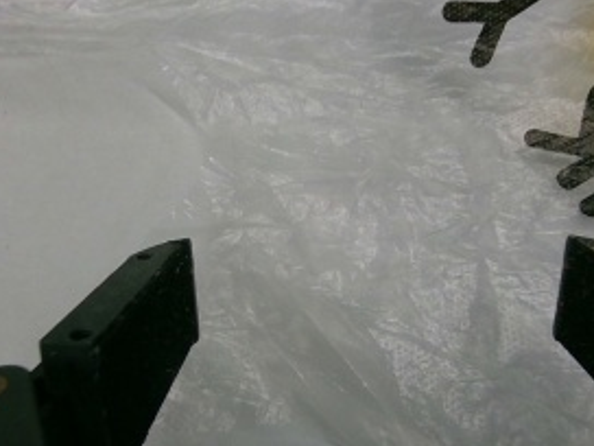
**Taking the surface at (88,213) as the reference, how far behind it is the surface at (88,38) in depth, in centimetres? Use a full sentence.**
The depth gap between the surface at (88,213) and the farther surface at (88,38) is 3.6 cm.

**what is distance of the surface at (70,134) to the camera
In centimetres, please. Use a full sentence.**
Relative to the camera, the surface at (70,134) sits at a depth of 15.8 cm.

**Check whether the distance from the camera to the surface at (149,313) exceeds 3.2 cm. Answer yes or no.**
Yes

